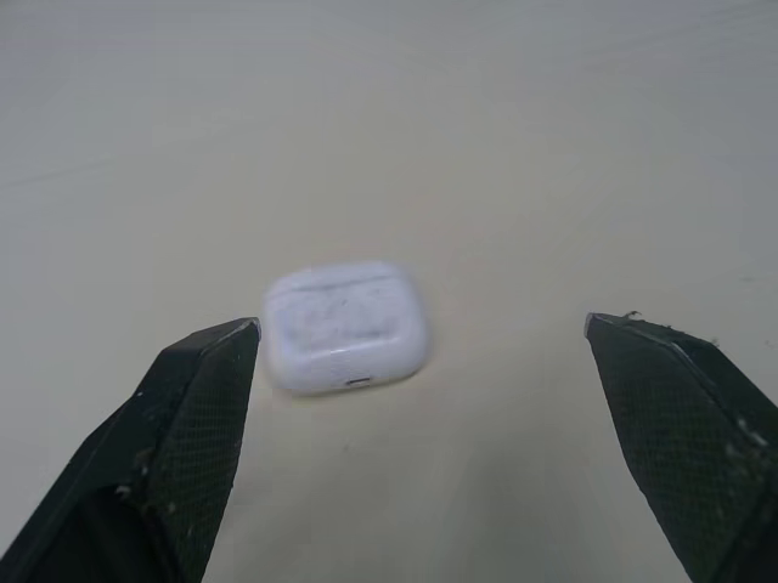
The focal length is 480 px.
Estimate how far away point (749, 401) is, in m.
0.063
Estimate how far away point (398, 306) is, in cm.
15.2
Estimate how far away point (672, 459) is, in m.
0.071
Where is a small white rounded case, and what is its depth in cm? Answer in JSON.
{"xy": [345, 326], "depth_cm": 14.6}
